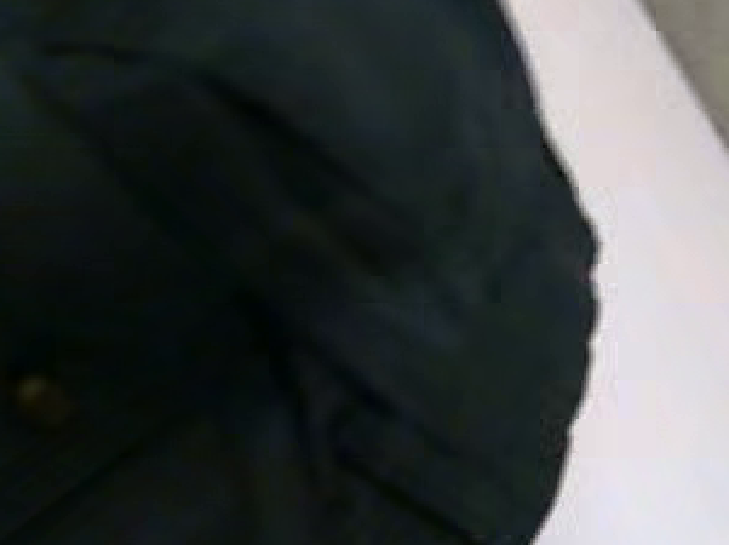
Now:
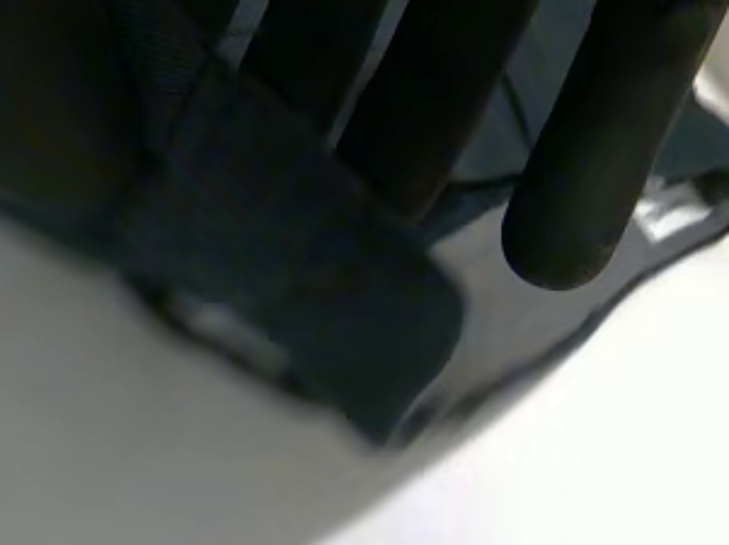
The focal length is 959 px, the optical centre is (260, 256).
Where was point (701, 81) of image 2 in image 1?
[686, 94]
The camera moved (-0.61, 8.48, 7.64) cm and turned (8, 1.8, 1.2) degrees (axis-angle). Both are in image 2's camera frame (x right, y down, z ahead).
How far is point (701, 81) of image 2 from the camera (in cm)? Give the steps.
Match in image 1: (686, 94)
Lens distortion: small
With the camera's turn undone = (686, 94) rotated by (-8, -1.8, -1.2) degrees = (643, 222)
Disparity in y = 222 − 81 = 141 px
Pixels from centre = 222 − 256 = -34 px
Depth = (focal length × move down − pixels from centre × move ahead) ÷ disparity = (959 × 8.48 − (-34) × 7.64) ÷ 141 = (8132.32 − (-259.76)) ÷ 141 = 8392.08 ÷ 141 = 59.5 cm
